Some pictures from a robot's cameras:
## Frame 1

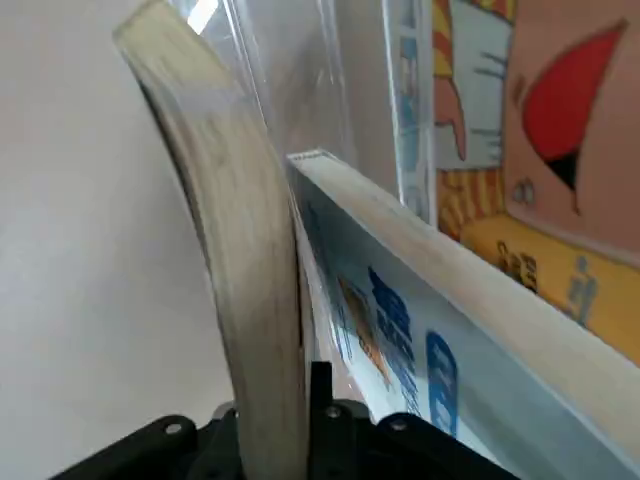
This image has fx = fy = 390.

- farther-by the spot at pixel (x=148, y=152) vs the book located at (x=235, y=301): 21.5 cm.
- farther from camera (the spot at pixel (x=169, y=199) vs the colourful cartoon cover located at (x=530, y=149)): The spot at pixel (x=169, y=199).
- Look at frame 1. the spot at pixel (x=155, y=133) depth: 29.7 cm.
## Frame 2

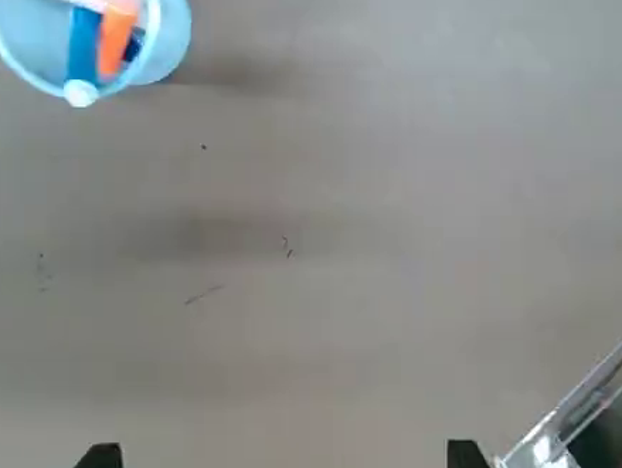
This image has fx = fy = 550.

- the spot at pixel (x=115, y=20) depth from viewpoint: 29.8 cm.
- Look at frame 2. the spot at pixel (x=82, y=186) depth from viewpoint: 40.6 cm.
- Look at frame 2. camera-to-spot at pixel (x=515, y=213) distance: 40.3 cm.
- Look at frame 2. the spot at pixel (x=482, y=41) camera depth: 36.8 cm.
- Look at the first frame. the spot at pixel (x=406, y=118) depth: 14.5 cm.
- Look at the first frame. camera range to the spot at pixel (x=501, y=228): 11.1 cm.
